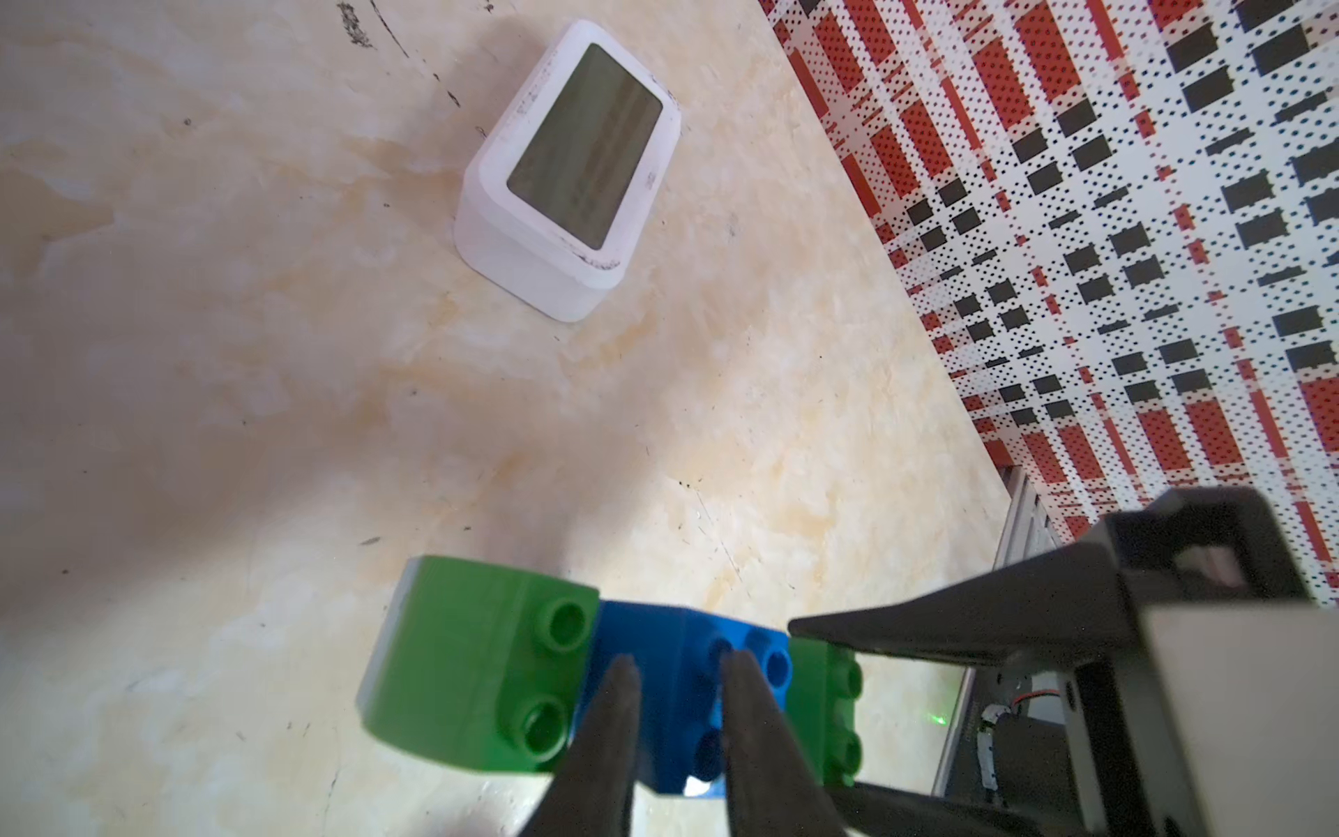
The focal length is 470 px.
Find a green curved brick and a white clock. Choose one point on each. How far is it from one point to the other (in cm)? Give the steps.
Green curved brick: pixel (476, 669), depth ~ 8.5 cm
White clock: pixel (565, 172), depth ~ 21.4 cm
Difference in the image plane ~ 14.7 cm
Depth difference = 21.4 - 8.5 = 12.9 cm
Straight-line distance = sqrt(difference in the image plane**2 + depth difference**2) = sqrt(14.7**2 + 12.9**2) = 19.6 cm
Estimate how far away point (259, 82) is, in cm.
19.2
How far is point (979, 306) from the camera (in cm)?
50.0
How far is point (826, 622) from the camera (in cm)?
13.3
